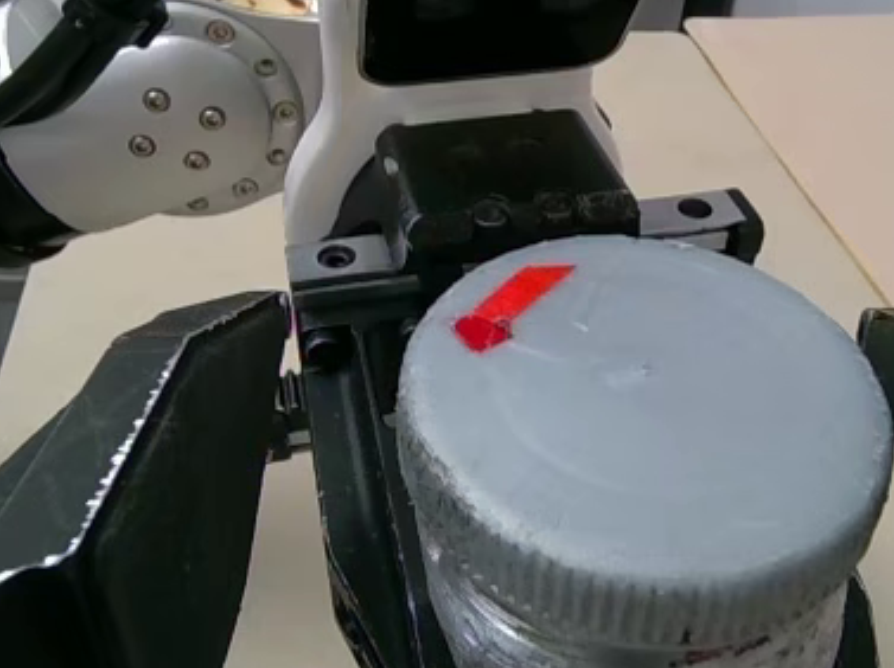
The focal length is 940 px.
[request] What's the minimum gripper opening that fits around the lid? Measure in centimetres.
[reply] Approx. 4.3 cm.
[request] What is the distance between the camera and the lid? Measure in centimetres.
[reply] Approx. 8.5 cm.
